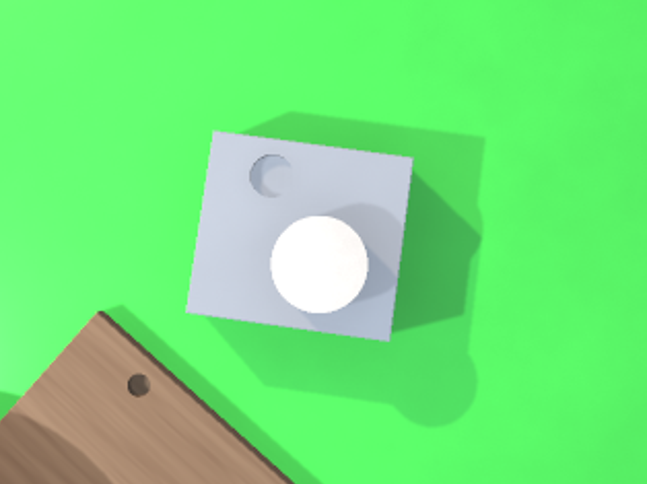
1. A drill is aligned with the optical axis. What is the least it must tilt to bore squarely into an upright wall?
Approx. 89°.
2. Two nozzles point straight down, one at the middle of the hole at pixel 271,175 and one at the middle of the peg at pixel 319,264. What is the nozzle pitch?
Approx. 4 centimeters.
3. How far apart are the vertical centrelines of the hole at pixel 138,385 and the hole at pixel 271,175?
Approx. 11 centimeters.
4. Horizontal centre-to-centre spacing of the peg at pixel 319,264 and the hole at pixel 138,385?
Approx. 10 centimeters.
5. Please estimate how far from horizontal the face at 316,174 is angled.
Approx. 0°.
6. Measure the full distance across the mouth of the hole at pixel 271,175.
Approx. 2 centimeters.
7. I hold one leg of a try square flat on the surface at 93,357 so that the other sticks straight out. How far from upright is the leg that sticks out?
Approx. 0°.
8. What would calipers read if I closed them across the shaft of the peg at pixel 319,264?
Approx. 4 centimeters.
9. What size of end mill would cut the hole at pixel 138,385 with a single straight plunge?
Approx. 1 centimeter.
